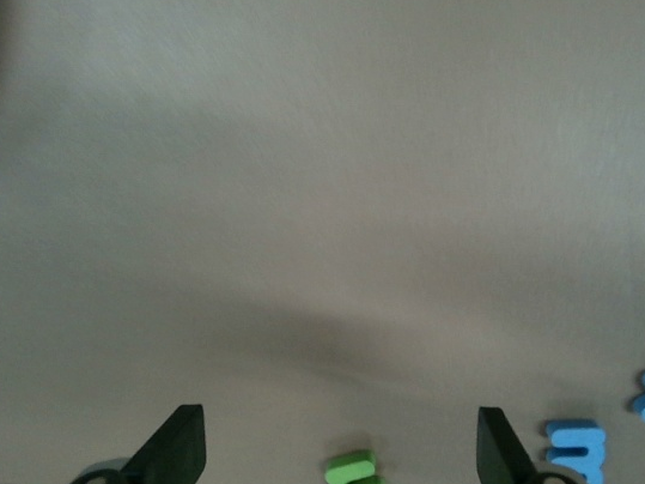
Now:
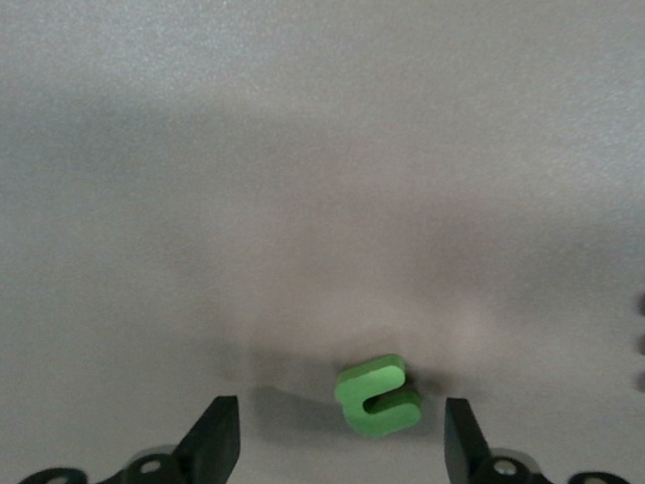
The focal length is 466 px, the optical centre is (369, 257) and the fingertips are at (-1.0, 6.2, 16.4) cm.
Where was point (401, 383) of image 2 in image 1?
[372, 473]
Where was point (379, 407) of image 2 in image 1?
out of view
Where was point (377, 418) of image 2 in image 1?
out of view
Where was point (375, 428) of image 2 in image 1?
out of view
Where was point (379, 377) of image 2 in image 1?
[357, 468]
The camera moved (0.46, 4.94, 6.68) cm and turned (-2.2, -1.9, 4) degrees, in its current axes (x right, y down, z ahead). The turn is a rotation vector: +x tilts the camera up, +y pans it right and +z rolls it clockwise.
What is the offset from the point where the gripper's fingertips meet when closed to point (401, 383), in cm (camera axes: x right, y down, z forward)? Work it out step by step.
Match in image 1: (372, 473)
Lens distortion: small
With the camera's turn undone = (372, 473) rotated by (2.2, 1.9, -4) degrees = (401, 451)
Shift in y = 451 - 383 = 68 px
Pixels from centre = 451 - 257 = 194 px
Depth = (focal length * move down - pixels from centre * move ahead) / shift = (466 * 4.94 - 194 * 6.68) / 68 = (2302.04 - 1295.92) / 68 = 1006.12 / 68 = 14.8 cm
Right of the camera = (x - centre x) * depth / focal length = (401 - 369) * 14.8 / 466 = 1.0 cm
Down from the camera = (y - centre y) * depth / focal length = (383 - 257) * 14.8 / 466 = 4.0 cm
From the fingertips = (right, down, depth) - fingertips = (1.0, 4.0, 14.8) - (-1.0, 6.2, 16.4) = (2.0, -2.2, -1.6) cm
Between the fingers? no
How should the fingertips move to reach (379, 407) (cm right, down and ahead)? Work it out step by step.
Match in image 1: out of view, so can't triangulate
Depth ≈ 15.3 cm
Right of the camera = (x - centre x) * depth / focal length = (379 - 369) * 15.3 / 466 = 0.3 cm
Down from the camera = (y - centre y) * depth / focal length = (407 - 257) * 15.3 / 466 = 4.9 cm
From the fingertips = (right, down, depth) - fingertips = (0.3, 4.9, 15.3) - (-1.0, 6.2, 16.4) = (1.3, -1.3, -1.1) cm
Between the fingers? maybe
